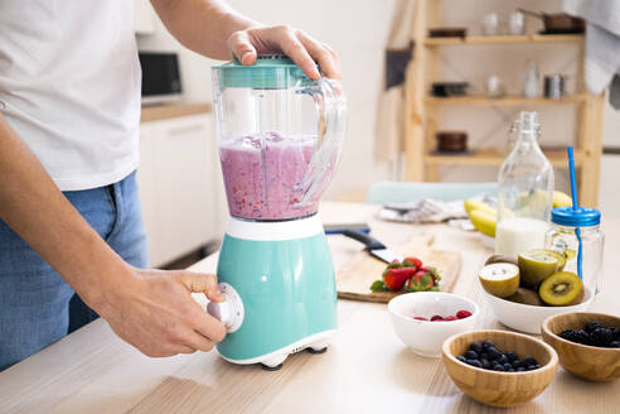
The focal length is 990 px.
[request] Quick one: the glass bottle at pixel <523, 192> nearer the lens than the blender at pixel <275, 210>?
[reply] Nope.
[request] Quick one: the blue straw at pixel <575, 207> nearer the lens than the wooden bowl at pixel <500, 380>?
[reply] Nope.
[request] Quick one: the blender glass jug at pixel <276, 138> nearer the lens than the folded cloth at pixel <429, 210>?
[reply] Yep.
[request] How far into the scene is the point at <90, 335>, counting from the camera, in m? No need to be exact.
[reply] 1.33 meters or so.
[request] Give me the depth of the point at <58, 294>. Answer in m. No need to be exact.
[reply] It's roughly 1.40 meters from the lens.
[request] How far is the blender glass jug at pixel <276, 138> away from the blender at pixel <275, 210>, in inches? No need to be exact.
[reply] I get 4 inches.
